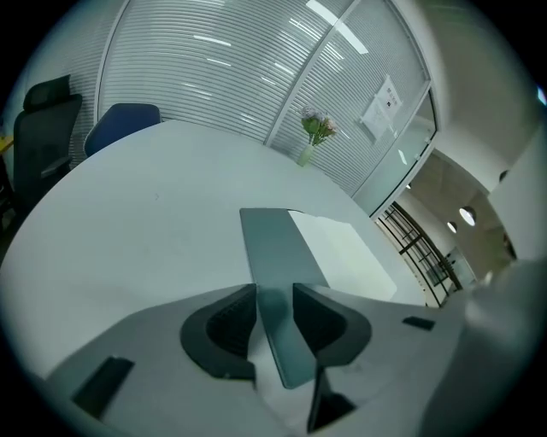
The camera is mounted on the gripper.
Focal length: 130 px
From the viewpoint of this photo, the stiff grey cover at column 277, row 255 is 156 millimeters away.
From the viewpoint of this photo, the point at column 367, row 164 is 1030 millimeters away.
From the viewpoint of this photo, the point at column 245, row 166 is 327 millimeters away.
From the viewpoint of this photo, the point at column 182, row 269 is 98 millimeters away.
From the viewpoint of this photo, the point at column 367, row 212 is 1818 millimeters away.
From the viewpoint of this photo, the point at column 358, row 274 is 191 millimeters away.
